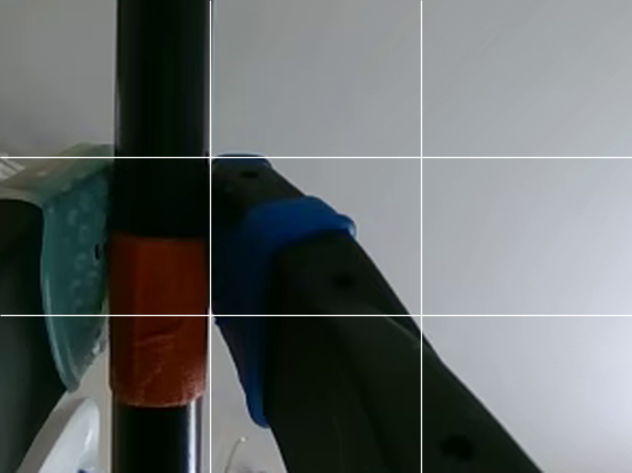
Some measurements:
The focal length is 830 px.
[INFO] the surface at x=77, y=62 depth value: 1.5 metres.
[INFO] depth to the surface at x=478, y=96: 1.4 metres.
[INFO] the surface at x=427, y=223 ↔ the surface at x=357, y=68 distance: 0.4 metres.
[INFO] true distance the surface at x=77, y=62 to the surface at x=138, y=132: 1.5 metres.
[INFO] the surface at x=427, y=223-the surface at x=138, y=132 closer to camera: The surface at x=138, y=132.
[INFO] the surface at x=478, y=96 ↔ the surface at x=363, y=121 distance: 0.2 metres.
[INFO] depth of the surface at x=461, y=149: 1.4 metres.
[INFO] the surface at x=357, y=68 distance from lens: 1.4 metres.
